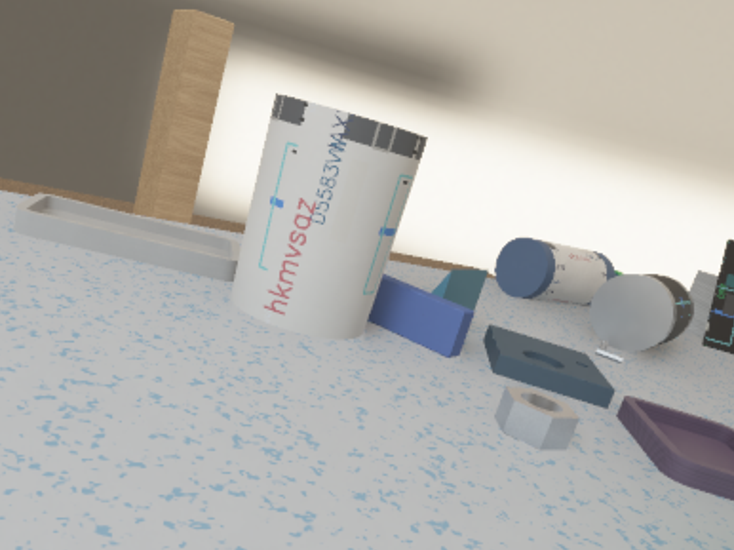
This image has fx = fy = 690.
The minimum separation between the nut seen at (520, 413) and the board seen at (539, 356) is 0.069 m.
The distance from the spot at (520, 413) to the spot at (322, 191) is 0.152 m.
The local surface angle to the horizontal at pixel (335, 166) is 89 degrees.
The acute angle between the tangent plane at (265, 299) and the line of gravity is 2 degrees.
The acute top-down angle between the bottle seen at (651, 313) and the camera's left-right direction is 55 degrees.
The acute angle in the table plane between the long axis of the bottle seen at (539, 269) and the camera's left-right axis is 41 degrees.
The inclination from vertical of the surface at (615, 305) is 0 degrees.
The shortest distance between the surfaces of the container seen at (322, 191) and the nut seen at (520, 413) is 0.099 m.
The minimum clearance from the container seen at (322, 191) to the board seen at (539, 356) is 0.082 m.
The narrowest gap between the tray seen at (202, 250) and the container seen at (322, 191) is 0.014 m.
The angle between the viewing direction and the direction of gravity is 80 degrees.
